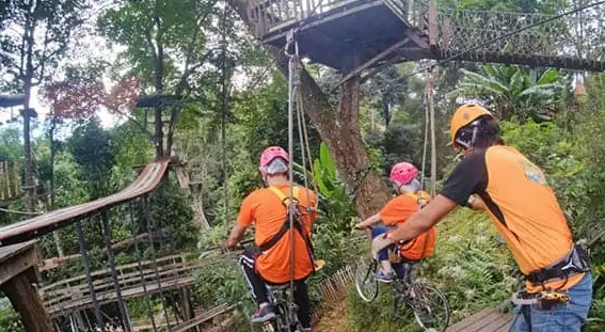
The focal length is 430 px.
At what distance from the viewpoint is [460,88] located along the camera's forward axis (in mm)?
12774

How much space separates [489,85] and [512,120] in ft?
5.52

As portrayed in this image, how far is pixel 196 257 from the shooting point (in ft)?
46.9

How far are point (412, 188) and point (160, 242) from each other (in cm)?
1297

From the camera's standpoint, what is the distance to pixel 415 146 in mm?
16042

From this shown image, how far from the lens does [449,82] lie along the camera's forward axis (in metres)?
17.1

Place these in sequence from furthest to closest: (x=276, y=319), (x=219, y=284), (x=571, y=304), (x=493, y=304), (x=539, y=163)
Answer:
(x=219, y=284) → (x=539, y=163) → (x=493, y=304) → (x=276, y=319) → (x=571, y=304)

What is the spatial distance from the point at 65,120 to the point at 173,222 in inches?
225

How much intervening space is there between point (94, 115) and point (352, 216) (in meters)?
11.8

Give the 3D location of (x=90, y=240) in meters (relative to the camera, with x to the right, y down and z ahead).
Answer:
(-7.60, 2.68, 15.62)

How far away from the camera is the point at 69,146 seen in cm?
1650

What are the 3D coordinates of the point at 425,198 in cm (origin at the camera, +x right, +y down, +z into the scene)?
(120, 31, 416)

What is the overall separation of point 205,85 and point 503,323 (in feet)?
45.8

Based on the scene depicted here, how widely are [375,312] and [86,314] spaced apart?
11424 mm

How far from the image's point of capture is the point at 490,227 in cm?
663

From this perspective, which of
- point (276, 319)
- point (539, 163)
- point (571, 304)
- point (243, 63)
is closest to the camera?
point (571, 304)

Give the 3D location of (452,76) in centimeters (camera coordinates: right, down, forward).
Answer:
(598, -356, 1697)

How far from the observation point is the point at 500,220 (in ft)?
6.70

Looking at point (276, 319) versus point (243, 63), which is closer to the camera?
point (276, 319)

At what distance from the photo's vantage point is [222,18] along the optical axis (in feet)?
50.9

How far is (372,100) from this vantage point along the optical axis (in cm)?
1987

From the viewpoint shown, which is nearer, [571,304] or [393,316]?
[571,304]

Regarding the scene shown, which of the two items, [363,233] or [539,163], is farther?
[363,233]
